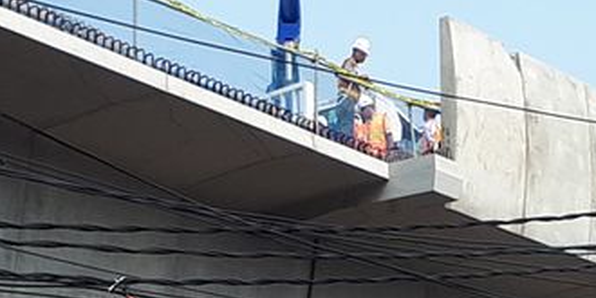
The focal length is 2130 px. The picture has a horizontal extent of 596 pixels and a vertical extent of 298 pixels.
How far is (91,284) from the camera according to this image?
20.5m

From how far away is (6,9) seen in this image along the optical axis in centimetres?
1782

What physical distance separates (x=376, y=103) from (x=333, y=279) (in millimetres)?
2430

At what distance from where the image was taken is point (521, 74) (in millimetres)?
24436

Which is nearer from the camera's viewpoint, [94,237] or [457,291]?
[94,237]

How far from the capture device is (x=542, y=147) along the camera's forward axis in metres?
24.6

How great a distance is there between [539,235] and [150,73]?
651 centimetres

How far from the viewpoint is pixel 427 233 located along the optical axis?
23193mm

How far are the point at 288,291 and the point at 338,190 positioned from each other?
1.97 meters

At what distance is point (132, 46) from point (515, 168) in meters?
6.10

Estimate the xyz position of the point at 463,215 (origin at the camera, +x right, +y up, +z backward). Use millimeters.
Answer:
(1759, -714, -22829)

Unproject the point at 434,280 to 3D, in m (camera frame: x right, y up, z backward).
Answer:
(1.55, -1.50, -24.27)

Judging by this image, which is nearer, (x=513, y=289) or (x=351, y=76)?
(x=351, y=76)

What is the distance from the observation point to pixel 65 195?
20940 mm

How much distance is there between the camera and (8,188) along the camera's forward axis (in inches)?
797

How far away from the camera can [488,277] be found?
2487 cm

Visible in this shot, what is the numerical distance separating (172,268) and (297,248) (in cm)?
168

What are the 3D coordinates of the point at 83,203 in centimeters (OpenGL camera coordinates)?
(-214, -54, -2118)

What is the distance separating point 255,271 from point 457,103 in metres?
2.86

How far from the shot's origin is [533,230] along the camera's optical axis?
24.1 meters
